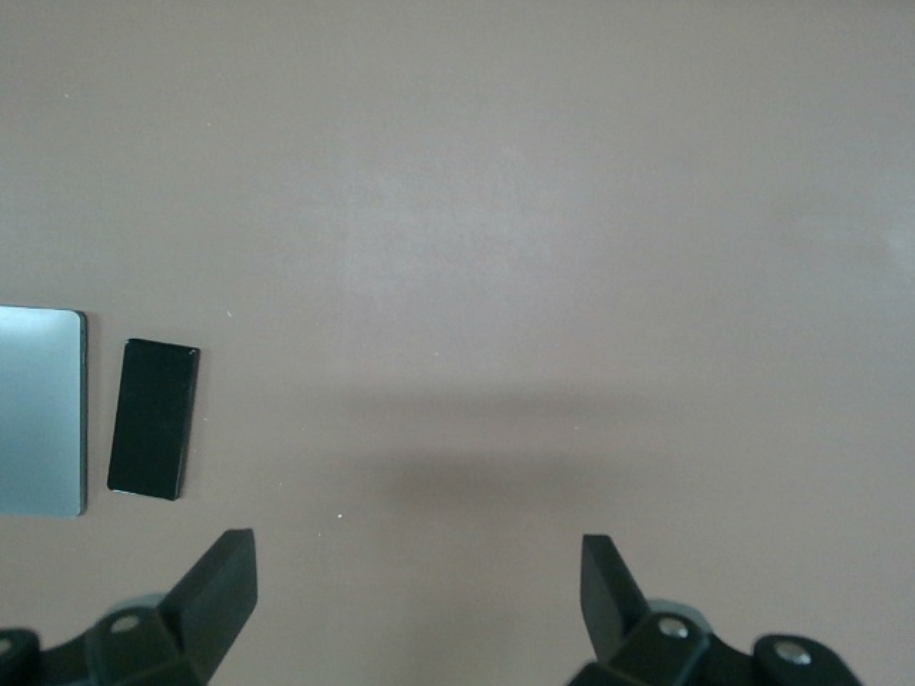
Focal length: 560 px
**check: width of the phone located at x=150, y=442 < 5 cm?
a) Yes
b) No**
b) No

